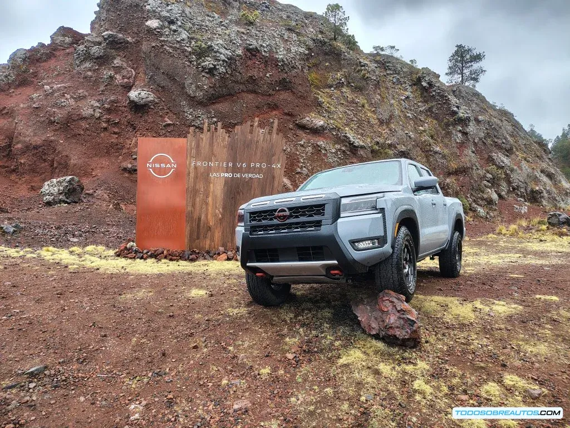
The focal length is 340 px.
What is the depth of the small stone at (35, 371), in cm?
263.7
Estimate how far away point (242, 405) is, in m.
2.379
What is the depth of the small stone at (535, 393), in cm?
235.0
